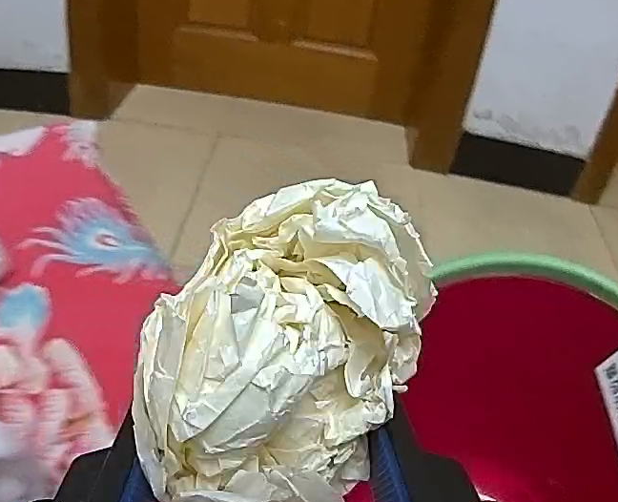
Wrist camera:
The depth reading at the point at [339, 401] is 10.4cm.
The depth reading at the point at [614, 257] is 131.1cm.
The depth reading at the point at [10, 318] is 26.2cm.
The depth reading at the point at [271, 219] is 11.0cm.
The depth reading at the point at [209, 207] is 123.8cm.
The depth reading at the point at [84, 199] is 33.8cm.
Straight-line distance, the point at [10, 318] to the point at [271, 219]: 21.0cm.
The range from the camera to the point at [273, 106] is 159.4cm.
